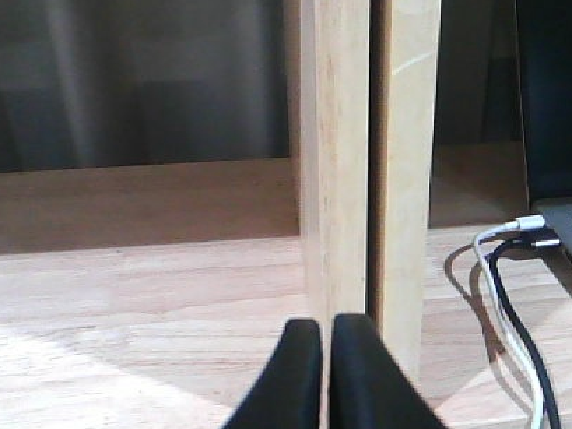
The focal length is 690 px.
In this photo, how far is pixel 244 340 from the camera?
358 mm

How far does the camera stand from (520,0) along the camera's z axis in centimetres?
43.7

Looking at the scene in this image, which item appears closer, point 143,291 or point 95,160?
point 143,291

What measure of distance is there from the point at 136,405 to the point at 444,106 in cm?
41.3

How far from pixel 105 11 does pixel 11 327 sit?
0.305 m

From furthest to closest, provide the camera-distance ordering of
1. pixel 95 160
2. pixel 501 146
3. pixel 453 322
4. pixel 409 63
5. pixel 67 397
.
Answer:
pixel 95 160 > pixel 501 146 > pixel 453 322 > pixel 67 397 > pixel 409 63

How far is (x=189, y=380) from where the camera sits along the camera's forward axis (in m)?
0.334

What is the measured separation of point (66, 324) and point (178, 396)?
0.088 meters

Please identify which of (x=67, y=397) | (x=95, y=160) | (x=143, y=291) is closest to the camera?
(x=67, y=397)

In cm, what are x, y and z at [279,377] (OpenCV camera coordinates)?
(-0.1, 2.2, 9.4)

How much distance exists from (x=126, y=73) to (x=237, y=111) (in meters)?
0.100

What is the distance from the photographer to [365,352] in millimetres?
101

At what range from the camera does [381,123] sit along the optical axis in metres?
0.237

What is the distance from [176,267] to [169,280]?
0.54 inches

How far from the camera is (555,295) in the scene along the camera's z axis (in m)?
0.382

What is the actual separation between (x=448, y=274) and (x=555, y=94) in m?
0.145

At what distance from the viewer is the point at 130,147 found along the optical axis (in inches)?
25.13

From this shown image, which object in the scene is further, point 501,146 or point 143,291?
point 501,146

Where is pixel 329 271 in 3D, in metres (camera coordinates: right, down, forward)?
(0.016, 0.021, 0.255)

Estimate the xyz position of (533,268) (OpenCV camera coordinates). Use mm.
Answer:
(147, 33, 406)

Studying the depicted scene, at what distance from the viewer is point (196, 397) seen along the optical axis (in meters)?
0.324

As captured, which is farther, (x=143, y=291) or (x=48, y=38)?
(x=48, y=38)

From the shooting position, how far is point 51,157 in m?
0.641
